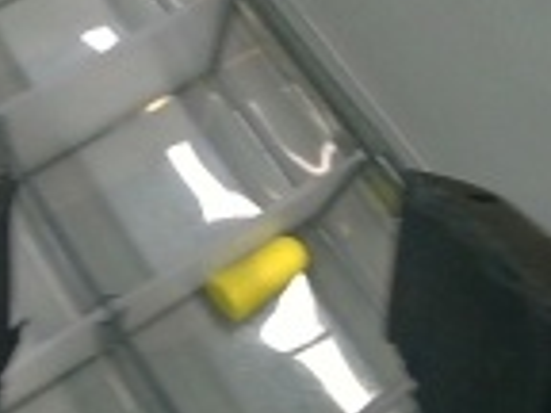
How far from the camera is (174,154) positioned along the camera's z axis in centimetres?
21.2

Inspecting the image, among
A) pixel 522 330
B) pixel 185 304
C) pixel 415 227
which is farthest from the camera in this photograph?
pixel 185 304

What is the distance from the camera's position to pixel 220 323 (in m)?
0.200

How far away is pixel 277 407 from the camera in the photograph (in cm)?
19.7

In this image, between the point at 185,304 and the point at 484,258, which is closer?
the point at 484,258

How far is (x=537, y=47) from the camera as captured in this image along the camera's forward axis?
24.0cm

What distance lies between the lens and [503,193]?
222 millimetres

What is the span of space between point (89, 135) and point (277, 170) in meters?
0.049

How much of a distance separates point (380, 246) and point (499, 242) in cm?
12.4

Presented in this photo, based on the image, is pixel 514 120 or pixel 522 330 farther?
pixel 514 120

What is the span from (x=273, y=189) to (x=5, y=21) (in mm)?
85

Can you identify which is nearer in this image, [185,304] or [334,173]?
[334,173]

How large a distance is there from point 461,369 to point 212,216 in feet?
0.401

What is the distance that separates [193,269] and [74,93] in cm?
4.7

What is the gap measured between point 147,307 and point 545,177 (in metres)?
0.112

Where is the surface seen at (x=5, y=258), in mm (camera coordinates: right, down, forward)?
(-30, 6, 91)

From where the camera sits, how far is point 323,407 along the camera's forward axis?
0.199 metres

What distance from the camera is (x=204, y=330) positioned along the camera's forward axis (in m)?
0.199

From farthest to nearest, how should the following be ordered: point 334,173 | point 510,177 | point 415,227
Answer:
point 510,177 → point 334,173 → point 415,227

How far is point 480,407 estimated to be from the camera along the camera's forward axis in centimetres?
8.9

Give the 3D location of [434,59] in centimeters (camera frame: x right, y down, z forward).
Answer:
(4.1, -4.0, 23.3)

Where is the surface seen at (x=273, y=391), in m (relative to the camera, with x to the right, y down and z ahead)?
(-0.001, 0.043, 0.198)

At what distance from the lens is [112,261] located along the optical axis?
20.0cm
